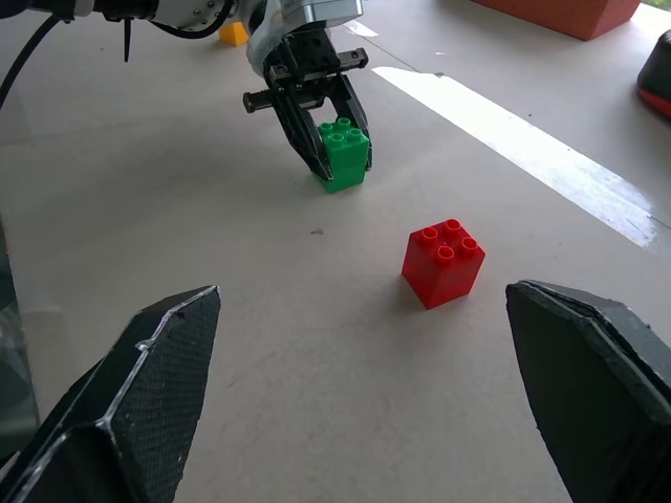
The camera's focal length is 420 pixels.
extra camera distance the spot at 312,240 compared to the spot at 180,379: 20 cm
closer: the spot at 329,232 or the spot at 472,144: the spot at 329,232
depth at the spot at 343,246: 27 cm
